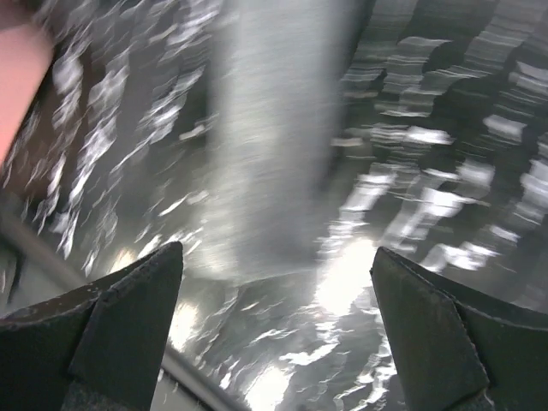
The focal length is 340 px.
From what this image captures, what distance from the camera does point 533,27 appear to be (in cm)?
20.5

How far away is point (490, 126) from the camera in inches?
8.67

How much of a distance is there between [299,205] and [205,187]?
10.5 cm

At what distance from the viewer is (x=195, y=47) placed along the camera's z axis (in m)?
0.284

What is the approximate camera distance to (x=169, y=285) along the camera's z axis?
13.2cm

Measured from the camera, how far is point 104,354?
84 millimetres

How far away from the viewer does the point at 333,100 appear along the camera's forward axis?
0.753 ft

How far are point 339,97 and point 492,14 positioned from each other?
0.349 feet

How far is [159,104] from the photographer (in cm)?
30.4

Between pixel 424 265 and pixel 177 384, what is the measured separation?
0.274 metres

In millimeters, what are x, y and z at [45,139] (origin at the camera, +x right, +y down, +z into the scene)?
(-251, -75, 360)

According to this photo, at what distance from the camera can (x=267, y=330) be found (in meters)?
0.300

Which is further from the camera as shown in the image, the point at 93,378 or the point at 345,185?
the point at 345,185

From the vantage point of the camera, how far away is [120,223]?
0.341 m

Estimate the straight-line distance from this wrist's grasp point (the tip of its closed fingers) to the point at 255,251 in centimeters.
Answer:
7.9

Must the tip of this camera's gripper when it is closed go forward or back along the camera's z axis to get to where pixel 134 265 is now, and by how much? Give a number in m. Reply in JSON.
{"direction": "back", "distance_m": 0.033}

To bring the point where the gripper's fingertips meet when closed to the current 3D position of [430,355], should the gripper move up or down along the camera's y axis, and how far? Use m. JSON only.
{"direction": "down", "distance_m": 0.021}

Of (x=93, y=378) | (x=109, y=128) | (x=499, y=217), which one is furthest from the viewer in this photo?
(x=109, y=128)

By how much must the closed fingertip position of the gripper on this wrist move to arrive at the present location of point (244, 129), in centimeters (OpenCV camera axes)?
(-2.0, -7.1, 6.9)

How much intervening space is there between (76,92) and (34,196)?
0.135 m

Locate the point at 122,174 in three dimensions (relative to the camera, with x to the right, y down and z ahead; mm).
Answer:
(-153, -35, 331)

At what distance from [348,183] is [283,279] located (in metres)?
0.098

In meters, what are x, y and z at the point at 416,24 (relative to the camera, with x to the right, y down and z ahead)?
(0.095, -0.126, 0.226)

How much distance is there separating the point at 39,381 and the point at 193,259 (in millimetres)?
257

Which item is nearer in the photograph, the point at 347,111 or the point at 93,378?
the point at 93,378

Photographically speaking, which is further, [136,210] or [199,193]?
[136,210]

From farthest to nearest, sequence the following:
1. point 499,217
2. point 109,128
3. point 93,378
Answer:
1. point 109,128
2. point 499,217
3. point 93,378
